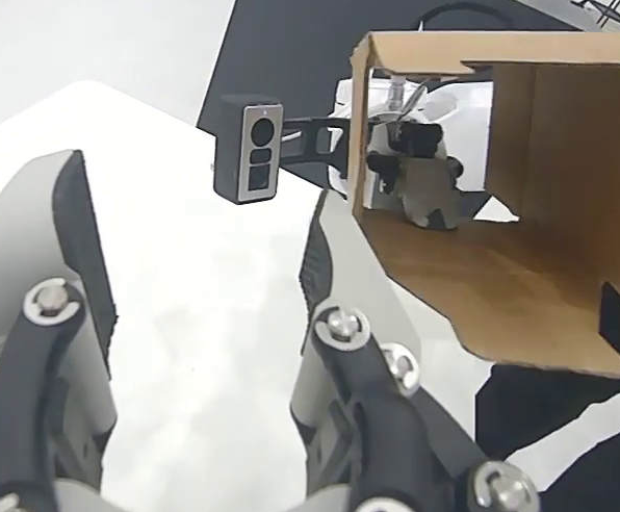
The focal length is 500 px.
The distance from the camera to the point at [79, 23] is 80.6in.
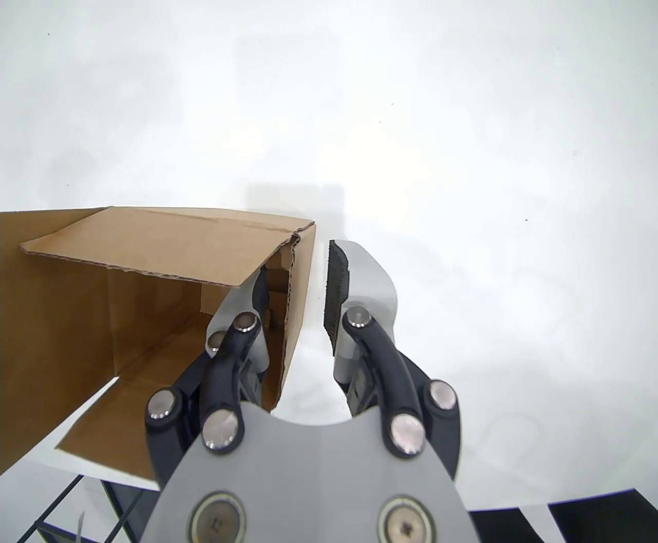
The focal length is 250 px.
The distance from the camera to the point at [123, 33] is 6.0in.
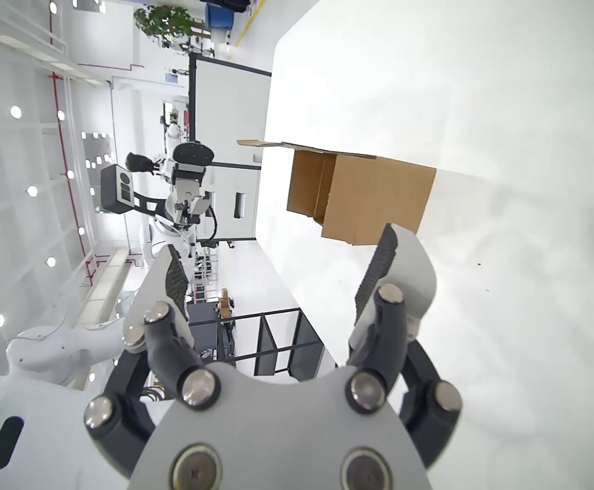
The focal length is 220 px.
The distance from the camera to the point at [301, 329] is 78.2in.
